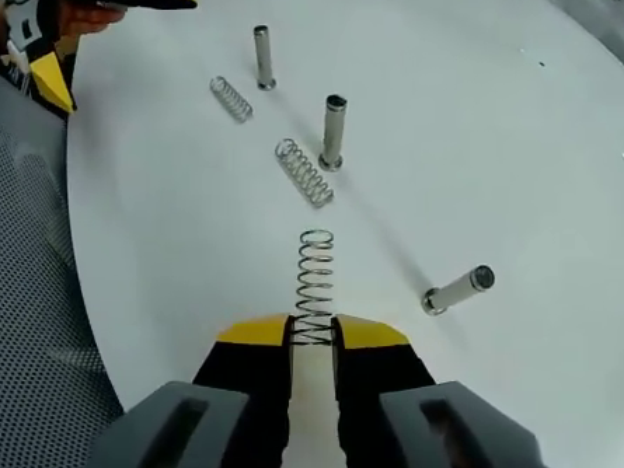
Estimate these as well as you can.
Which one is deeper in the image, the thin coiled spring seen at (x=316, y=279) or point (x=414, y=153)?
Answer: Point (x=414, y=153) lies farther out.
